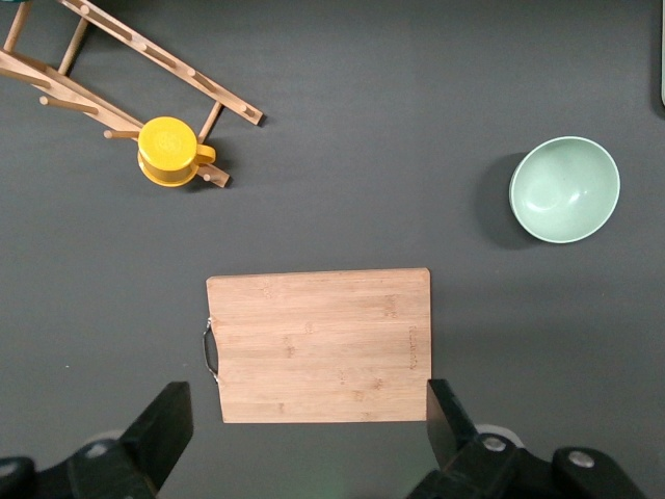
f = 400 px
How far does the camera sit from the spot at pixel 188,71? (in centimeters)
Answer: around 47.8cm
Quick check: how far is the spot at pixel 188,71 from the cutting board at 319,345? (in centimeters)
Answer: around 40.9cm
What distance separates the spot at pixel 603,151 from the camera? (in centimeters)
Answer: around 50.2cm
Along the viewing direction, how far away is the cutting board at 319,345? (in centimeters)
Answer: around 60.8cm
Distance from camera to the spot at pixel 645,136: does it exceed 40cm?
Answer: yes
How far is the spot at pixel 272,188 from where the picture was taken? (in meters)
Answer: around 0.584m
